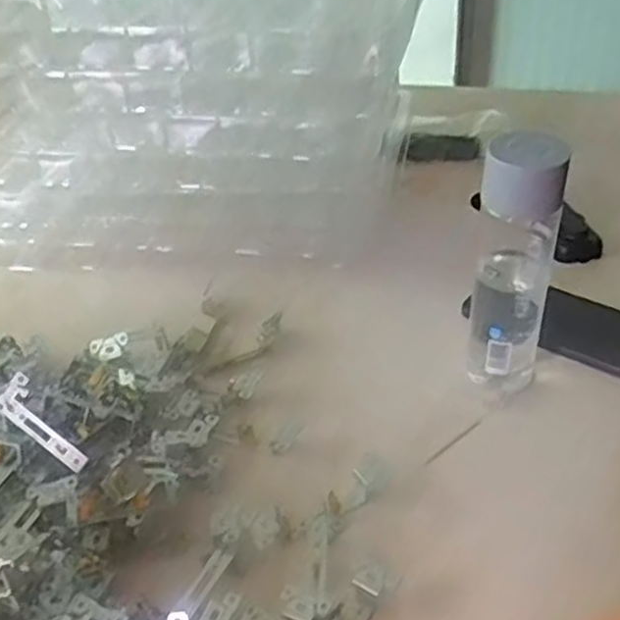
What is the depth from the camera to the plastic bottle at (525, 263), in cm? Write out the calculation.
Opposite edges: (531, 130), (493, 388)
Real size parallel to the image plane ~ 19.4 cm
Apparent size = sqrt((531 - 493)**2 + (388 - 130)**2) = 261 px
Focal length ~ 720 px
Distance from the camera = focal length * real size / apparent size = 720 * 19.4 / 261 = 53.5 cm
